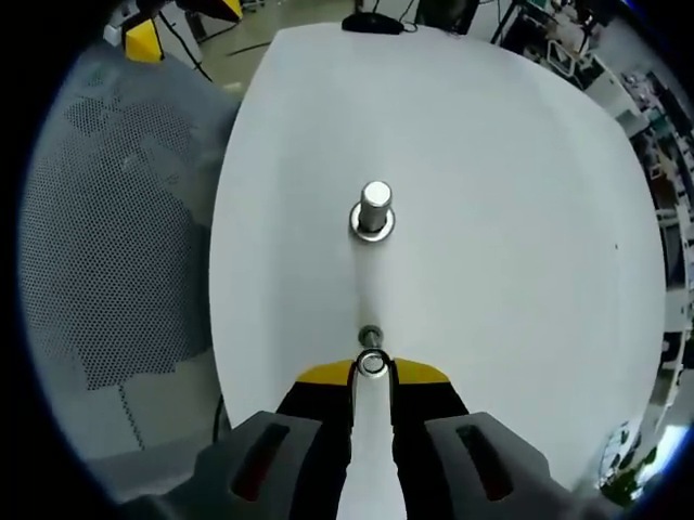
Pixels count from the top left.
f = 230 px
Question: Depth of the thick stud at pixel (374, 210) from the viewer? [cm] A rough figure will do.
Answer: 14

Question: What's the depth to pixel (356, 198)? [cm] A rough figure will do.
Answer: 20

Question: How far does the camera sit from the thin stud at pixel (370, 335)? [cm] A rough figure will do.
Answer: 18

